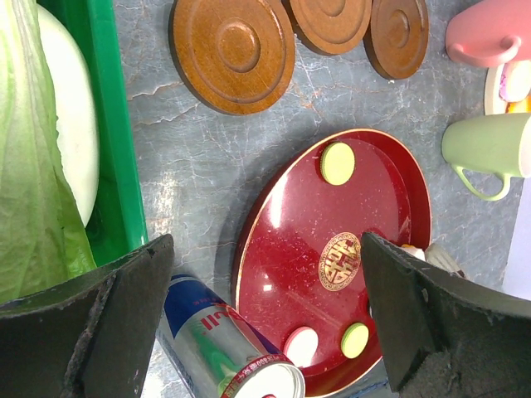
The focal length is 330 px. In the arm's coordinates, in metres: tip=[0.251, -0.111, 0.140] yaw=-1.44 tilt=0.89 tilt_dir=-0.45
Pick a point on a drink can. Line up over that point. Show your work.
Drink can: pixel (224, 360)
Spot straight below the gripper: (172, 203)
Offset right in the picture ~ -0.013 m (measured in the arm's xy plane; from this camera angle, the point appears right of the landing spot)
Offset up in the picture ~ -0.066 m
Picture right, in the arm's axes = (cos(yaw), sin(yaw)) = (cos(-1.44), sin(-1.44)) = (0.130, -0.991)
Picture up, in the arm's axes = (-sin(yaw), cos(yaw)) = (0.991, 0.130)
Move = offset right * picture right + offset up * picture up = -0.013 * (0.130, -0.991) + (-0.066) * (0.991, 0.130) = (-0.067, 0.004) m
Goal = tip + move = (0.251, -0.111) + (-0.067, 0.004) = (0.184, -0.107) m
Length of the move = sqrt((-0.067)**2 + 0.004**2) = 0.067 m
Lined up before moving (within 0.02 m)? 0.067 >= 0.02, so no
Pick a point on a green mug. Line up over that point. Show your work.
Green mug: pixel (491, 144)
Spot straight below the gripper: (172, 203)
Offset right in the picture ~ 0.387 m
Offset up in the picture ~ 0.049 m
Picture right, in the arm's axes = (cos(yaw), sin(yaw)) = (cos(-1.44), sin(-1.44)) = (0.130, -0.991)
Picture up, in the arm's axes = (-sin(yaw), cos(yaw)) = (0.991, 0.130)
Move = offset right * picture right + offset up * picture up = 0.387 * (0.130, -0.991) + 0.049 * (0.991, 0.130) = (0.099, -0.377) m
Goal = tip + move = (0.251, -0.111) + (0.099, -0.377) = (0.350, -0.488) m
Length of the move = sqrt(0.099**2 + (-0.377)**2) = 0.390 m
Lined up before moving (within 0.02 m)? 0.390 >= 0.02, so no
